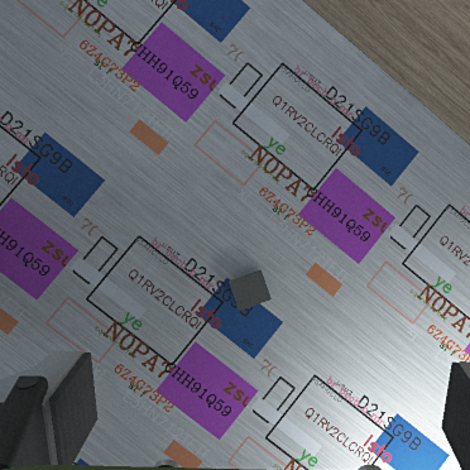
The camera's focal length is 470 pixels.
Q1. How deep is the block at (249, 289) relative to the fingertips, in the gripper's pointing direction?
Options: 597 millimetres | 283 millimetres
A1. 283 millimetres

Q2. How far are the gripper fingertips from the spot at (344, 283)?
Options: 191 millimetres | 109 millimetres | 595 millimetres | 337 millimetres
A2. 337 millimetres

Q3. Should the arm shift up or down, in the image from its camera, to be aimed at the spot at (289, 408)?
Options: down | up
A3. down

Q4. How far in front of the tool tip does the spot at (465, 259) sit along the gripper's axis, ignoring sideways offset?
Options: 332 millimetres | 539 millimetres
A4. 332 millimetres

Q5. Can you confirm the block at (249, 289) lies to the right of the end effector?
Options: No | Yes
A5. No

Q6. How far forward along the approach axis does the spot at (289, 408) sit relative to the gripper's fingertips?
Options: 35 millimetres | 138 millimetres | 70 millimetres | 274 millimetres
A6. 274 millimetres

